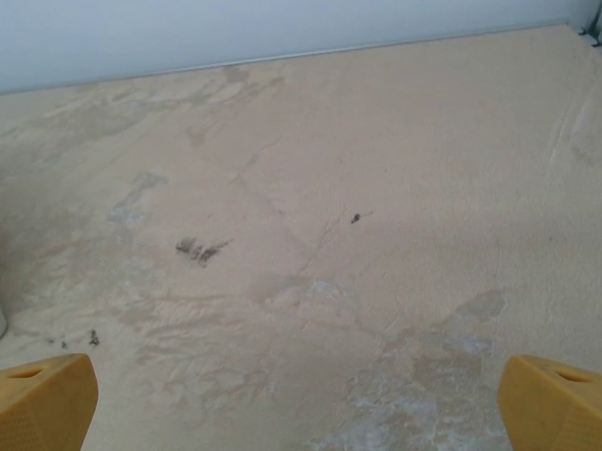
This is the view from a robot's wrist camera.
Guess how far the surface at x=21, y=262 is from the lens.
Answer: 260 mm
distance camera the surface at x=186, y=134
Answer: 346 mm
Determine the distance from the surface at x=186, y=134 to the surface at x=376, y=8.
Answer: 286 mm
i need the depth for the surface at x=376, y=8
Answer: 472 mm
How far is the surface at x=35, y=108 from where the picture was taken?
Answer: 428 mm
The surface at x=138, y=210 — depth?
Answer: 282 mm
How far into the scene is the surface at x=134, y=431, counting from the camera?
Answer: 174 mm
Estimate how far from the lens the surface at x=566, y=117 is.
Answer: 292 mm
